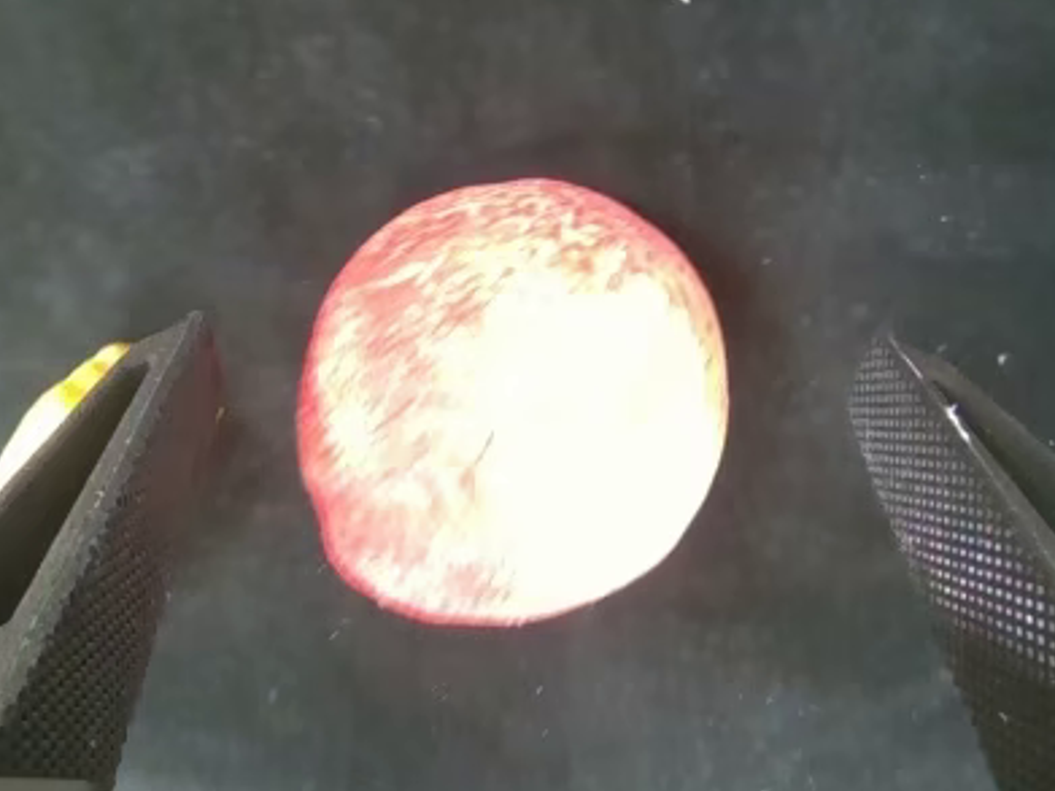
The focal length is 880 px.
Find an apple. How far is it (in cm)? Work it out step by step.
Position in the image: (514, 403)
Edge pixels: (299, 432), (724, 374)
Apparent span = sqrt((724 - 299)**2 + (432 - 374)**2) = 429 px
Physical span ~ 6.2 cm
Depth = focal length * physical span / apparent span = 880 * 6.2 / 429 = 12.7 cm
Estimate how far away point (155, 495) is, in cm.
10.2
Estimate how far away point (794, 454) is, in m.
0.175
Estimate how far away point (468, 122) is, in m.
0.155
